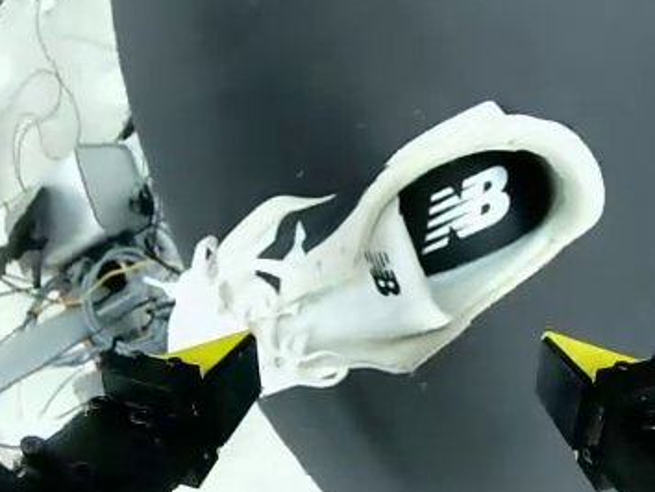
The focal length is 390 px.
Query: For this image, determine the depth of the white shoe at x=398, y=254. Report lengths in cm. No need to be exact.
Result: That's 16 cm.
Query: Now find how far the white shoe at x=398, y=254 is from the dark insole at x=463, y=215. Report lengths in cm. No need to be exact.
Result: approx 7 cm
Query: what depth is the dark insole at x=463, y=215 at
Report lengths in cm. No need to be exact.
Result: 21 cm from the camera.
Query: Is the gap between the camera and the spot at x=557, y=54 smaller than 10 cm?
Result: no
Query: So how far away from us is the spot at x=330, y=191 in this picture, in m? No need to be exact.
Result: It's about 0.26 m away.
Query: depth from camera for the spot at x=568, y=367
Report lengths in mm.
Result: Close to 81 mm.
